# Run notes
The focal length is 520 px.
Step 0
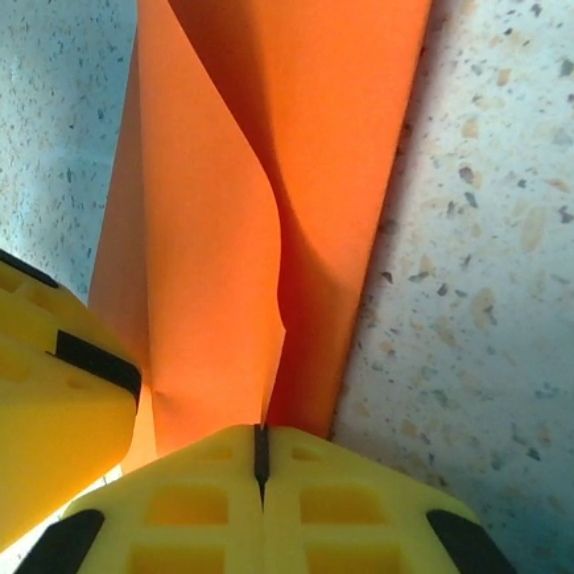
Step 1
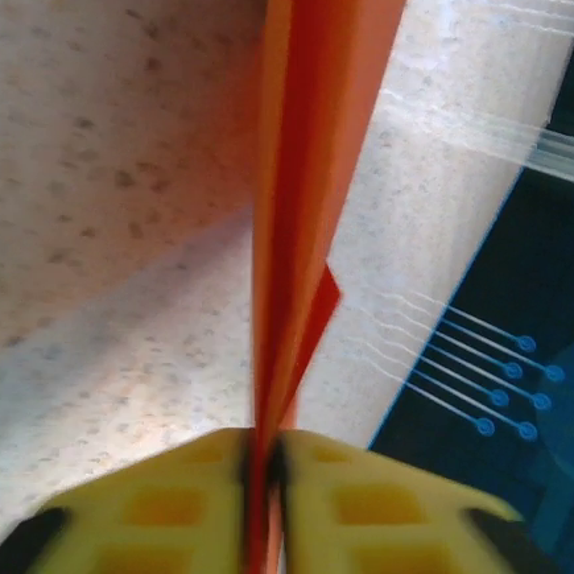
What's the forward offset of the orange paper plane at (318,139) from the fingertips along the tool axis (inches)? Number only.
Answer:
0.9
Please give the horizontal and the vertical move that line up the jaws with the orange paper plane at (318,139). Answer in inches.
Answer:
right by 0.4, then up by 2.0
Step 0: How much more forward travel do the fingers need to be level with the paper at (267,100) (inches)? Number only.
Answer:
1.3
